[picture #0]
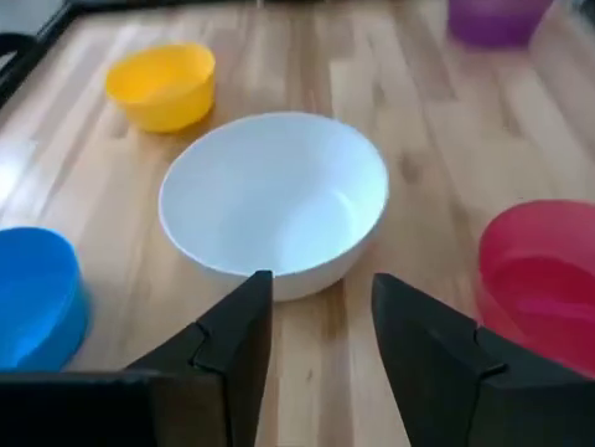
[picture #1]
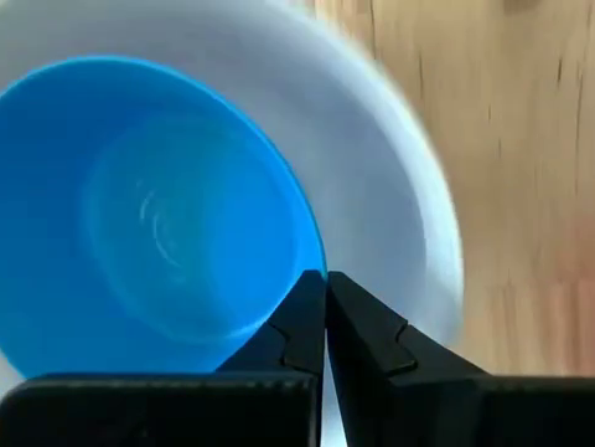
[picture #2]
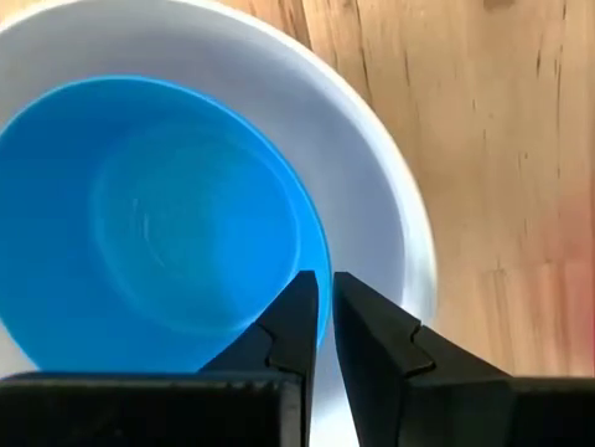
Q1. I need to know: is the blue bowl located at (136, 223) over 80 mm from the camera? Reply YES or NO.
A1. YES

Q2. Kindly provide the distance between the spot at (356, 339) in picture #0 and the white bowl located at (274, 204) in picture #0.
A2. 135 mm

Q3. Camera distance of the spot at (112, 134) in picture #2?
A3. 139 mm

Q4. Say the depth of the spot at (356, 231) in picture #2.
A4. 154 mm

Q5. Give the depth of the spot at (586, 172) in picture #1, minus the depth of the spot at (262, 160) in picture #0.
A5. -207 mm

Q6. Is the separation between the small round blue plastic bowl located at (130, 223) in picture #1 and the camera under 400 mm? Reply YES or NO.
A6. YES

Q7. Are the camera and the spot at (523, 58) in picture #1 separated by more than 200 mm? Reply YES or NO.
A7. NO

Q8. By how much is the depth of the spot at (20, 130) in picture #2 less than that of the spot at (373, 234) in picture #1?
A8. 32 mm

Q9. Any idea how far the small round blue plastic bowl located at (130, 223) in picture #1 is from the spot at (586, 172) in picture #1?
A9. 162 mm

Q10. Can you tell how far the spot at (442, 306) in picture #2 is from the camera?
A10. 167 mm

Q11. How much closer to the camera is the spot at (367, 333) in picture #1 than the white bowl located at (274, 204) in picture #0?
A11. 275 mm

